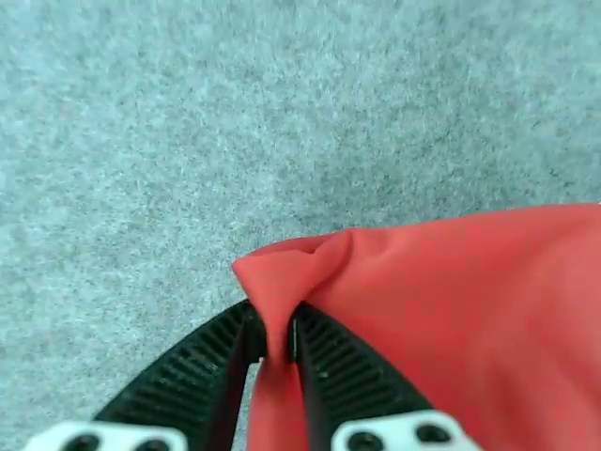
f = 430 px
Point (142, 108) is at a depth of 18.2 centimeters.
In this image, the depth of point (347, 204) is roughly 19.0 centimeters.
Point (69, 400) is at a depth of 18.5 centimeters.
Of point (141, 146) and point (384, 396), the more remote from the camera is point (141, 146).
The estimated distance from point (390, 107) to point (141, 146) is 10.9 centimeters.
